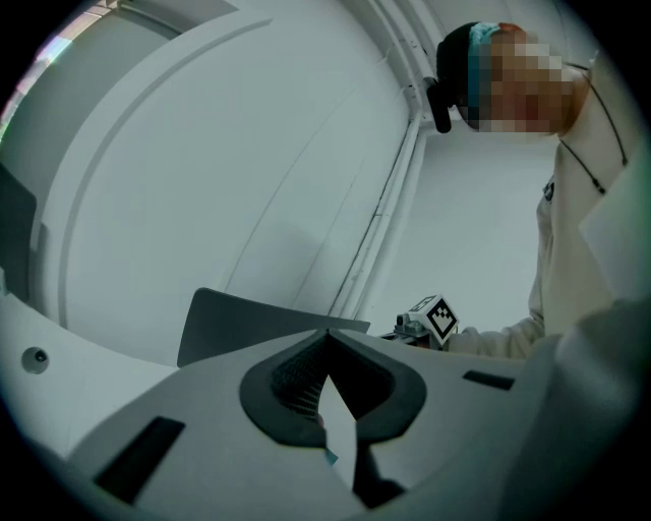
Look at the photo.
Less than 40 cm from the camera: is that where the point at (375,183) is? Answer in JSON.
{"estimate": false}
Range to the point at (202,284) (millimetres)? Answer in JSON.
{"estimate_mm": 345}
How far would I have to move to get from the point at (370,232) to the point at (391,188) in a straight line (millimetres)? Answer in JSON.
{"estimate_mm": 316}
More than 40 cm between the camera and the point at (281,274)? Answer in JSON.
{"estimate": true}
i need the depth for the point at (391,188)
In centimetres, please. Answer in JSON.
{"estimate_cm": 82.3}
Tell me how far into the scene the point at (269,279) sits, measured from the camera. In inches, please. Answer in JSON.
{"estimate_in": 19.1}
